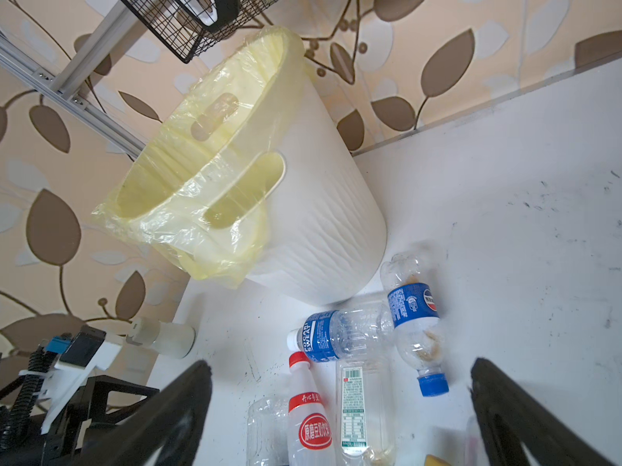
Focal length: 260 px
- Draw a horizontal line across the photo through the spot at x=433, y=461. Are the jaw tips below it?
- No.
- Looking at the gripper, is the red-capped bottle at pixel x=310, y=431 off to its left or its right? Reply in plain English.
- Relative to the end effector, the red-capped bottle at pixel x=310, y=431 falls on the left.
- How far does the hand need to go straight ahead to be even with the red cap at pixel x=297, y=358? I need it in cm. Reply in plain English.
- The remaining forward travel before the fingers are even with the red cap at pixel x=297, y=358 is 20.9cm.
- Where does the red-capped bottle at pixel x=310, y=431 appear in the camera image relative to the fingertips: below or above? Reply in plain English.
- In the camera image, the red-capped bottle at pixel x=310, y=431 is below the fingertips.
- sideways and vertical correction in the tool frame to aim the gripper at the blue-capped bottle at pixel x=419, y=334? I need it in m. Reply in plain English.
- The sideways and vertical offset from the gripper's axis to the blue-capped bottle at pixel x=419, y=334 is 0.092m right and 0.152m down.
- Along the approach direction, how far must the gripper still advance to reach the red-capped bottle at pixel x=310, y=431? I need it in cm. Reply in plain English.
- Along where the gripper points, the separation between its tips and the red-capped bottle at pixel x=310, y=431 is 11.7cm.
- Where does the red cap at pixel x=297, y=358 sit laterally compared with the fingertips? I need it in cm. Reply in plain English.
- Lining my fingers up with the red cap at pixel x=297, y=358 takes a sideways move of 6.4cm left.
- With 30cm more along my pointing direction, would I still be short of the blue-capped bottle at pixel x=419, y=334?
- no
